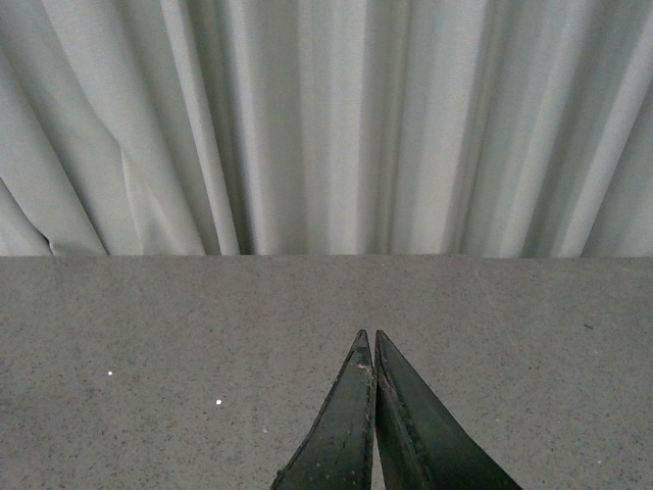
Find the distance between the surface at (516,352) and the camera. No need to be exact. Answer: around 46 centimeters
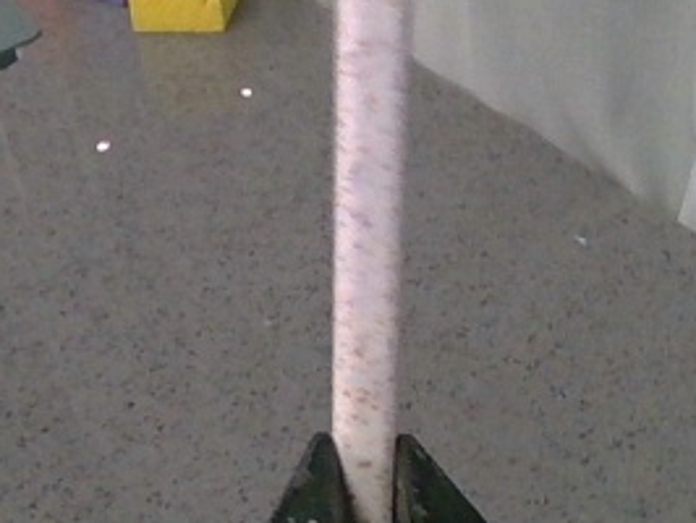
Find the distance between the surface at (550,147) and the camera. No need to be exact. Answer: around 53 centimeters
